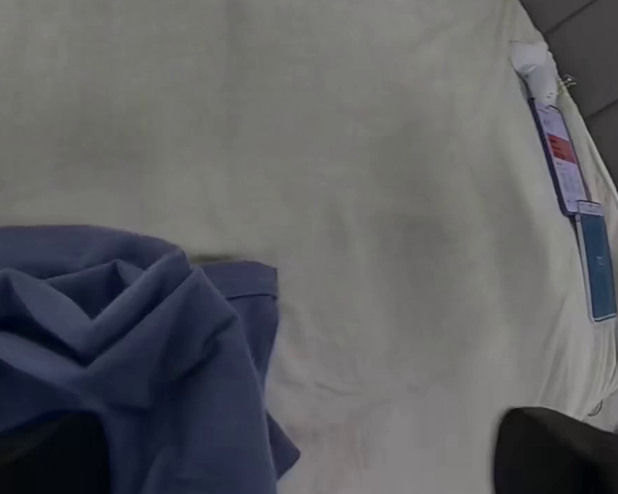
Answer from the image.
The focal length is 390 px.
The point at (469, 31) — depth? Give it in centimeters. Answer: Roughly 39.7 centimeters from the viewpoint.
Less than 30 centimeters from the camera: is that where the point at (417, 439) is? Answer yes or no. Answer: yes
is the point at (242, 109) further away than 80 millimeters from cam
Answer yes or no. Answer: yes
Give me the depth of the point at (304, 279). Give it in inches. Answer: The depth is 8.0 inches.
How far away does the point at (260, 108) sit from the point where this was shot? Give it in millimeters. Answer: Approximately 215 millimeters.
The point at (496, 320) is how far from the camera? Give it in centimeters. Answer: Depth: 28.1 centimeters.
